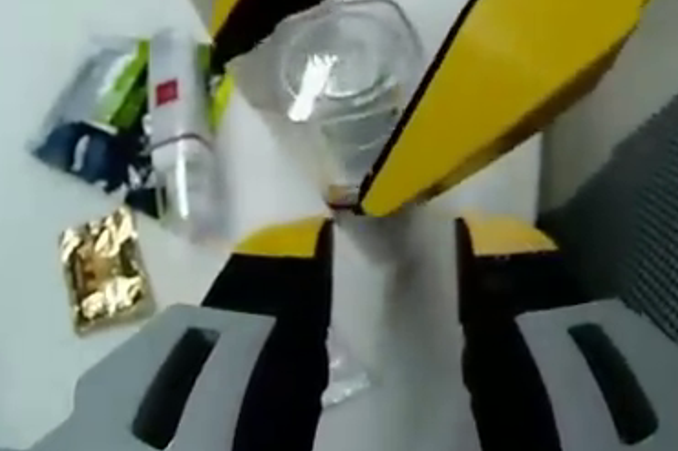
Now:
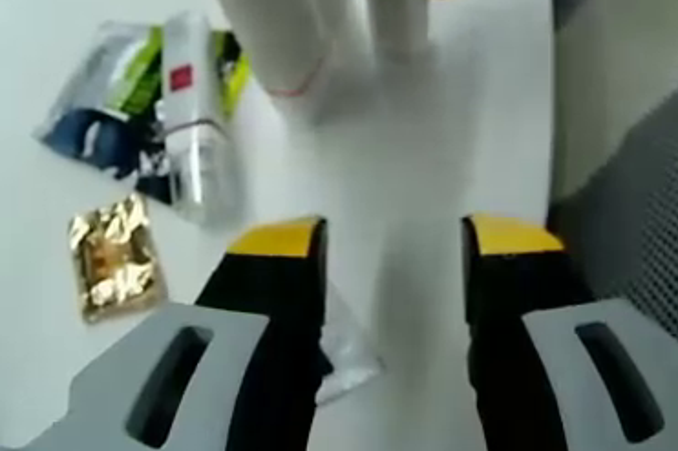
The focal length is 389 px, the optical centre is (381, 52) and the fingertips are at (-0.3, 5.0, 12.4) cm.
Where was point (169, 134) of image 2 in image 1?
[155, 148]
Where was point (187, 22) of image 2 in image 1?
[172, 37]
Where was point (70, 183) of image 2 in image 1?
[60, 196]
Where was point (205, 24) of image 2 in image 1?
[191, 39]
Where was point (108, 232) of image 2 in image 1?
[98, 245]
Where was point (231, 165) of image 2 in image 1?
[217, 179]
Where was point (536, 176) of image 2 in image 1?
[526, 179]
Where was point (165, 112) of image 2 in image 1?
[152, 126]
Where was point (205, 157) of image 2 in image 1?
[191, 171]
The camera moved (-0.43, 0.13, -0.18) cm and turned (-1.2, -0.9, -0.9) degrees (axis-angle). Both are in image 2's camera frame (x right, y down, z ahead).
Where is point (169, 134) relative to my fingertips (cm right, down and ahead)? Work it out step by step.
Same point in image 1: (155, 148)
Lens distortion: too large to triangulate
Depth ≈ 16.3 cm
Right of the camera ≈ -10.2 cm
Down from the camera ≈ 3.9 cm
Offset = (right, down, depth) − fingertips = (-10.2, 3.9, 16.3) − (-0.3, 5.0, 12.4) = (-9.9, -1.1, 3.9) cm
Between the fingers? no
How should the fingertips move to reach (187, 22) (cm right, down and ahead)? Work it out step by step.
Same point in image 1: (172, 37)
Lens distortion: too large to triangulate
Depth ≈ 20.9 cm
Right of the camera ≈ -11.5 cm
Down from the camera ≈ -1.8 cm
Offset = (right, down, depth) − fingertips = (-11.5, -1.8, 20.9) − (-0.3, 5.0, 12.4) = (-11.2, -6.8, 8.5) cm
Between the fingers? no
